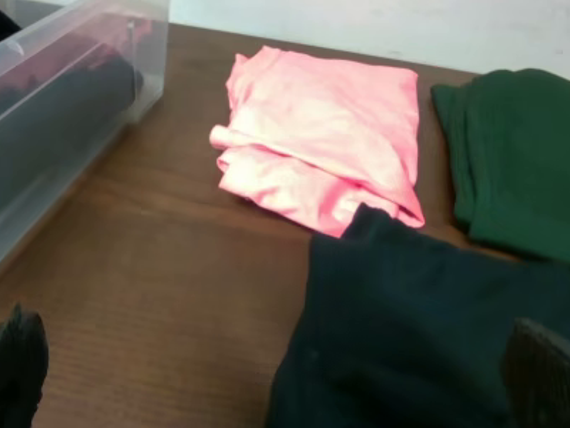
The distance separating the green garment near <555, 193> from the fingertips is 32 centimeters.
Depth-wise, along the approach, the black garment near <386, 377> lies in front of the fingers by 9 centimeters.
To bring the tool in line with the black garment near <386, 377>, nudge it right.
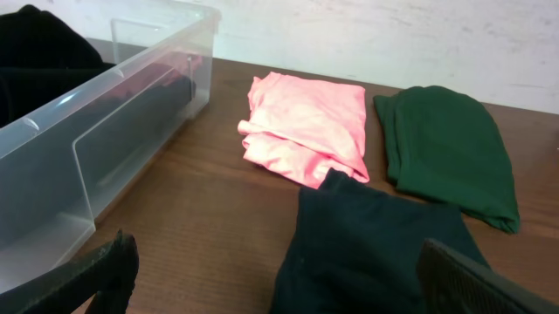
The distance separating the green garment near <449, 161> from the fingertips is 32 centimeters.
Depth-wise, along the approach, the black garment near <346, 274> lies in front of the fingers by 9 centimeters.
To bring the tool in line with the black garment near <346, 274>, nudge it right.
